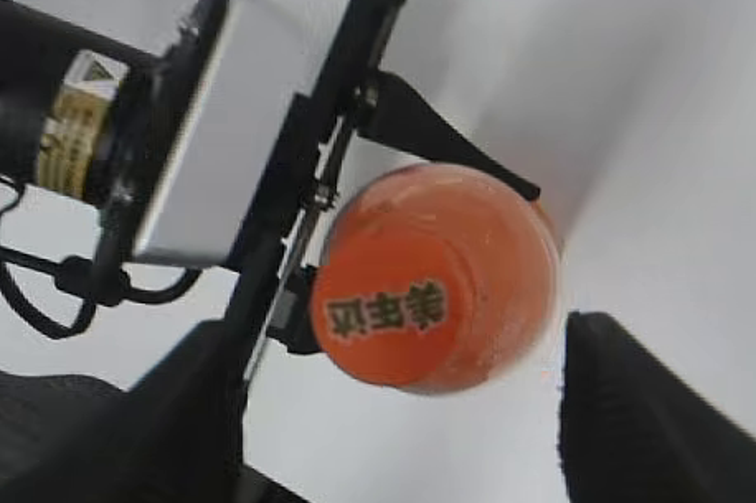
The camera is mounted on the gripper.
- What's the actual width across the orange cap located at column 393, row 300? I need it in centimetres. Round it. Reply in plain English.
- Side to side, the width of the orange cap located at column 393, row 300 is about 3 centimetres.
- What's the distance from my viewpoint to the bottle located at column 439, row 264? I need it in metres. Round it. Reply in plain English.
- The distance between the lens and the bottle located at column 439, row 264 is 0.14 metres.
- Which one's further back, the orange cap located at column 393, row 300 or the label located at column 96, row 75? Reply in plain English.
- Comparing the label located at column 96, row 75 and the orange cap located at column 393, row 300, the more distant object is the label.
